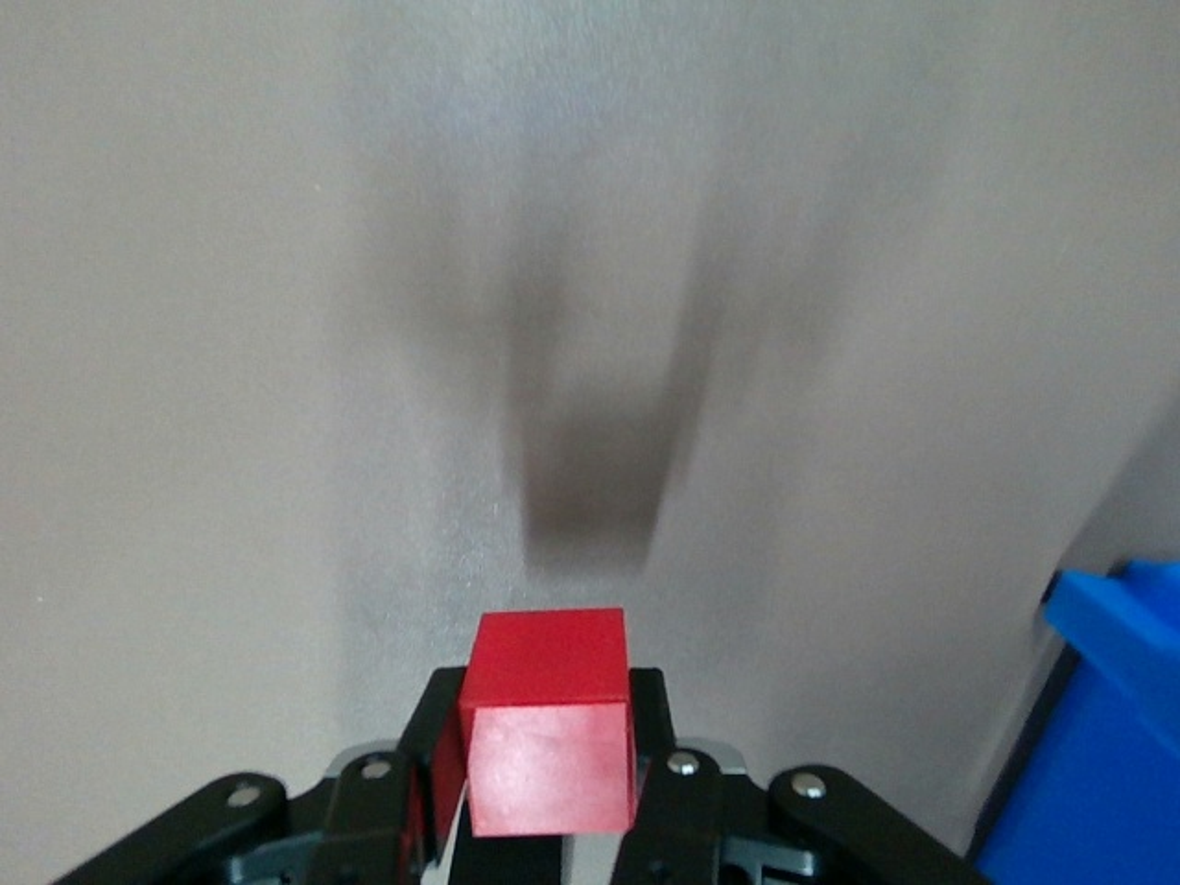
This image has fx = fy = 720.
<question>camera to the red cube distance pls
[m] Reply in plain English.</question>
<answer>About 0.141 m from the camera.</answer>
<question>0.018 m wide hole, the red cube pass or not
True or false?</question>
<answer>False.</answer>
